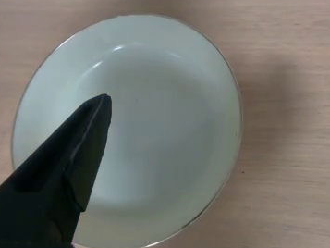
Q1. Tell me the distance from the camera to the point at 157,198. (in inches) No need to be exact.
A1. 8

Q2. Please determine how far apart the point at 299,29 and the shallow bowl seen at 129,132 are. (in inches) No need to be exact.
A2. 6

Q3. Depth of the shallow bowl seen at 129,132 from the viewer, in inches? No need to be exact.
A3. 9

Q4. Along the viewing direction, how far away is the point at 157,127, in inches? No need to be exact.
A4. 9

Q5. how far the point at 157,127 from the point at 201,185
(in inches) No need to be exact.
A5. 2

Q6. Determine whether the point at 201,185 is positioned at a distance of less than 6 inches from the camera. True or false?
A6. false

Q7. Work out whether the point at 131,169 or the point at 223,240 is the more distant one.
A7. point at 131,169

